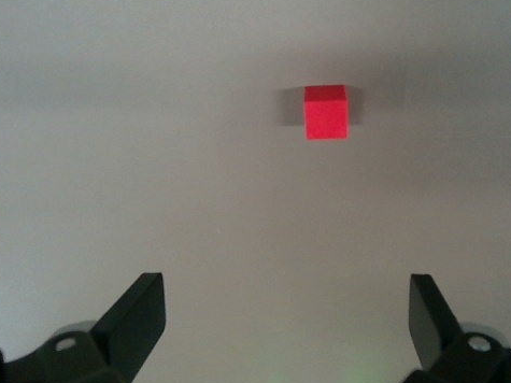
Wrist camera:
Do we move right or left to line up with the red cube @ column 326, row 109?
right
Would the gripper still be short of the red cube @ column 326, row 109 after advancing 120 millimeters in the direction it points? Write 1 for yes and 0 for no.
1
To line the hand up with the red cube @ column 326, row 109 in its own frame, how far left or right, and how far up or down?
right 20 millimeters, up 74 millimeters
